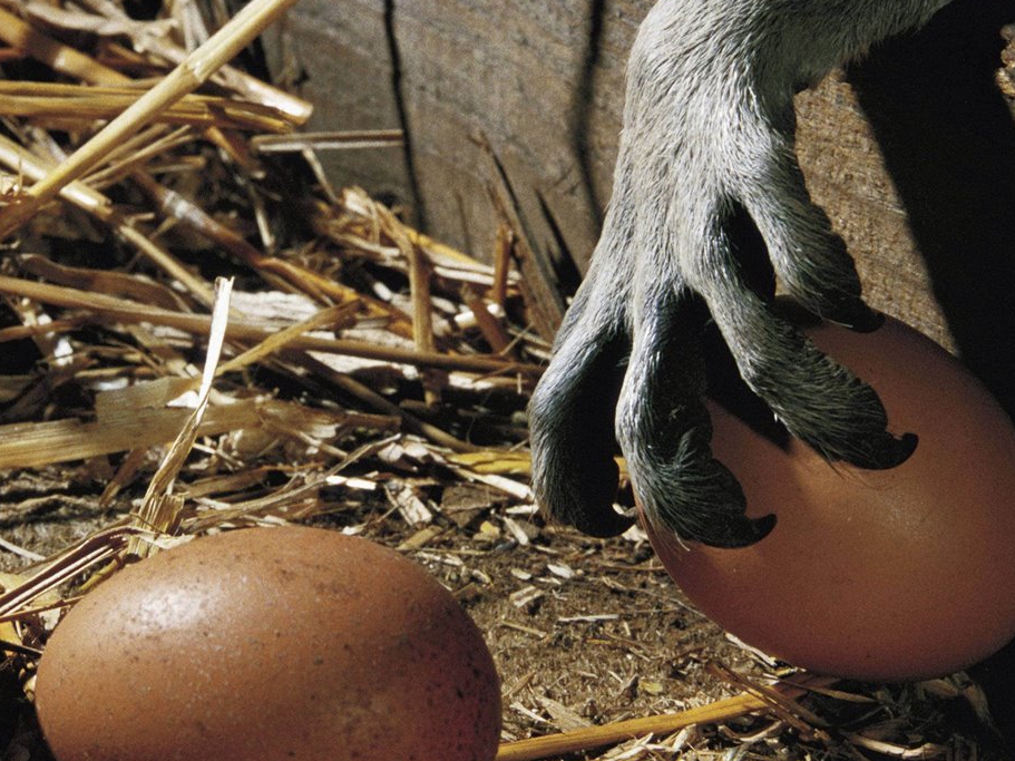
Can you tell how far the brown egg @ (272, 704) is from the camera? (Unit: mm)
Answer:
277 millimeters.
